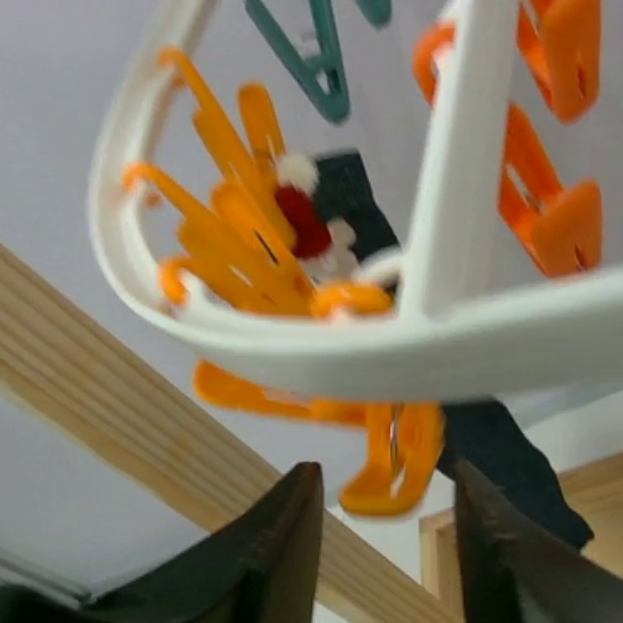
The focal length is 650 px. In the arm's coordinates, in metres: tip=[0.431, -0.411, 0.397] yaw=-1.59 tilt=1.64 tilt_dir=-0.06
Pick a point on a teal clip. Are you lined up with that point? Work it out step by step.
Teal clip: pixel (321, 73)
Spot straight below the gripper: (383, 478)
Offset right in the picture ≈ -0.011 m
Offset up in the picture ≈ 0.188 m
Picture right, in the arm's axes = (cos(yaw), sin(yaw)) = (cos(-1.59), sin(-1.59)) = (-0.019, -1.000)
Picture up, in the arm's axes = (-sin(yaw), cos(yaw)) = (1.000, -0.019)
Move = offset right × picture right + offset up × picture up = -0.011 × (-0.019, -1.000) + 0.188 × (1.000, -0.019) = (0.188, 0.007) m
Goal = tip + move = (0.431, -0.411) + (0.188, 0.007) = (0.619, -0.404) m
Distance to move = √(0.188² + 0.007²) = 0.188 m
Lined up (within 0.02 m)? 0.188 ≥ 0.02, so no
